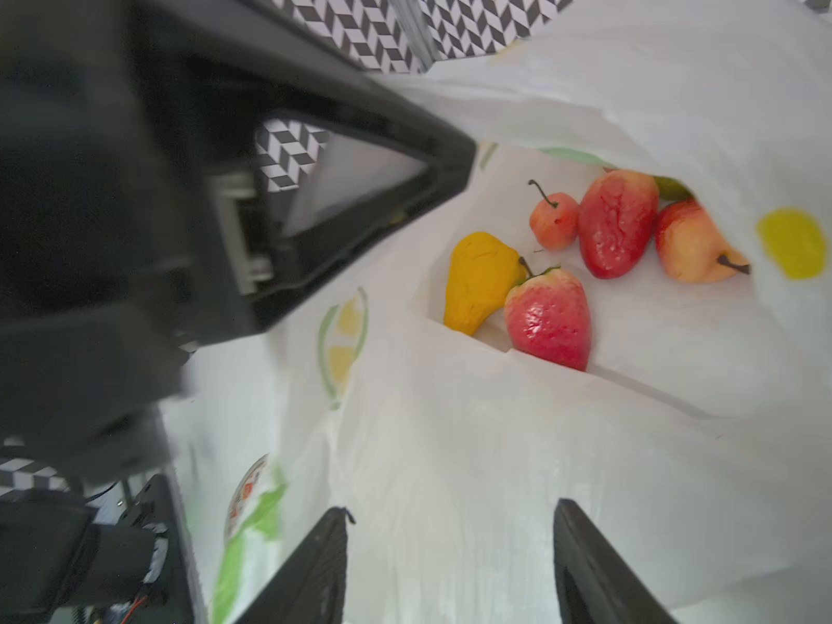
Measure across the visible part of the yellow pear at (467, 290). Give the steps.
Physical span ≈ 7.7 cm
Endpoints: (443, 319), (506, 245)
Span in pixels = √((506 - 443)² + (319 - 245)²) = 97 px
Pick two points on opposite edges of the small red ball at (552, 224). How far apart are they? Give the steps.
Physical span ≈ 4.5 cm
Endpoints: (552, 251), (554, 193)
Span in pixels = √((554 - 552)² + (251 - 193)²) = 58 px
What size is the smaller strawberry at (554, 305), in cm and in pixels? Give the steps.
Physical span ≈ 6.1 cm
Endpoints: (539, 357), (565, 270)
Span in pixels = √((565 - 539)² + (357 - 270)²) = 91 px
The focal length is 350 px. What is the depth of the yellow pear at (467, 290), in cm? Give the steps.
Depth = focal length × physical span / span in pixels = 350 × 7.7 / 97 = 27.8 cm
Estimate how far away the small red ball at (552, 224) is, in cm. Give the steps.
Depth = focal length × physical span / span in pixels = 350 × 4.5 / 58 = 27.2 cm
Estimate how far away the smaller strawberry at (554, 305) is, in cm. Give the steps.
Depth = focal length × physical span / span in pixels = 350 × 6.1 / 91 = 23.5 cm
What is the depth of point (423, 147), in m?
0.102
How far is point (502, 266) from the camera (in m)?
0.284
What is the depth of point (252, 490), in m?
0.330
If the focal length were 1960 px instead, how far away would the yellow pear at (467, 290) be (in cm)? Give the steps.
Depth = focal length × physical span / span in pixels = 1960 × 7.7 / 97 = 155.6 cm
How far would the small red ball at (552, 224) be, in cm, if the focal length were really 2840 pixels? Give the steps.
Depth = focal length × physical span / span in pixels = 2840 × 4.5 / 58 = 220.3 cm
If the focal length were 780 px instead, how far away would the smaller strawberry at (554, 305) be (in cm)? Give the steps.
Depth = focal length × physical span / span in pixels = 780 × 6.1 / 91 = 52.3 cm
